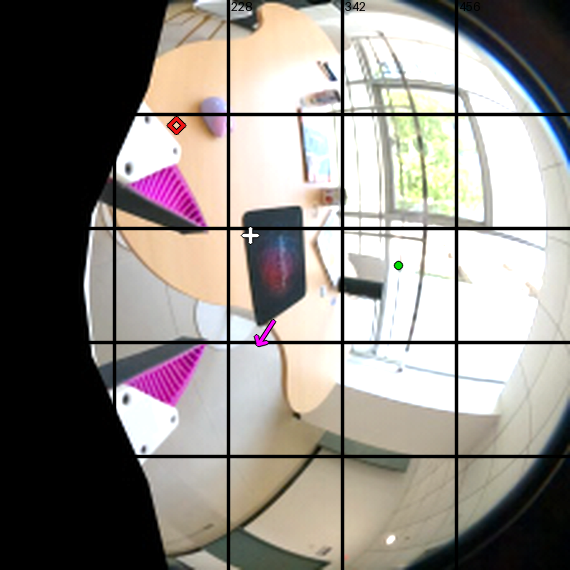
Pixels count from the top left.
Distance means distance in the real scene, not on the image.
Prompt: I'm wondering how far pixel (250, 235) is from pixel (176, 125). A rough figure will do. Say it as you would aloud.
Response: thirty centimetres

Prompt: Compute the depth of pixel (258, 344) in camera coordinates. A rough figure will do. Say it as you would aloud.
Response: one hundred eighty centimetres

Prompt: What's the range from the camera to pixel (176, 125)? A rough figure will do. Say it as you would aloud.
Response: twenty-nine centimetres

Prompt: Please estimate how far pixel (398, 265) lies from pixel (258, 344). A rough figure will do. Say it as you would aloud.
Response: one hundred forty-seven centimetres

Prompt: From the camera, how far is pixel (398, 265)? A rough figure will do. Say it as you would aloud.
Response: one hundred ninety-three centimetres

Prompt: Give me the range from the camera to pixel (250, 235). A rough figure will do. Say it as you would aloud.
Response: fifty-one centimetres

